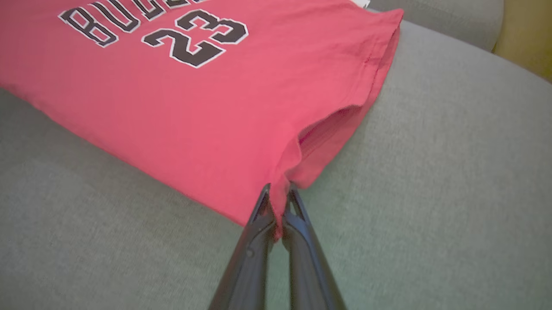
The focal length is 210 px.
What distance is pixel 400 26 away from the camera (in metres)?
0.272

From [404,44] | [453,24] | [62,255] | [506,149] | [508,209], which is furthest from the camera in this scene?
[453,24]

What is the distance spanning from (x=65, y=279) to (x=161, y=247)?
85 mm

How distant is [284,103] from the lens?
18.8cm

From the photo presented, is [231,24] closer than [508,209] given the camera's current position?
No

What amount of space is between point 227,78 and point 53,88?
0.165m

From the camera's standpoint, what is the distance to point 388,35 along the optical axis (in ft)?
0.781

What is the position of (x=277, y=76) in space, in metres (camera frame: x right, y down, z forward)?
(0.002, -0.092, 0.202)

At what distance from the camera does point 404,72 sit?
0.238 m

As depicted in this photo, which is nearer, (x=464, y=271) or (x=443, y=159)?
(x=464, y=271)

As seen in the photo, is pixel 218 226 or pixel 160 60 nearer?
pixel 218 226

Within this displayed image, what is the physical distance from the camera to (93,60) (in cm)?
20.3

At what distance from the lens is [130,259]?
0.166 meters

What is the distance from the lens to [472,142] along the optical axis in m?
0.210

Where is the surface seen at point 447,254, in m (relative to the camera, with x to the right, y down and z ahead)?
(0.142, 0.069, 0.171)

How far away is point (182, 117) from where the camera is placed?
18.1 cm

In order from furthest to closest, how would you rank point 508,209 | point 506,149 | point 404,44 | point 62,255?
1. point 404,44
2. point 506,149
3. point 508,209
4. point 62,255

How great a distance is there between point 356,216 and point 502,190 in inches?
5.99

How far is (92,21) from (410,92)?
1.174 ft

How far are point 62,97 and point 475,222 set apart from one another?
390 millimetres

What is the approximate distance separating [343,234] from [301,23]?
23.5 cm

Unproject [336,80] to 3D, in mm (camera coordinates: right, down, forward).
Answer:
(58, -89, 204)

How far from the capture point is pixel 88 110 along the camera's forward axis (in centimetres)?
18.2
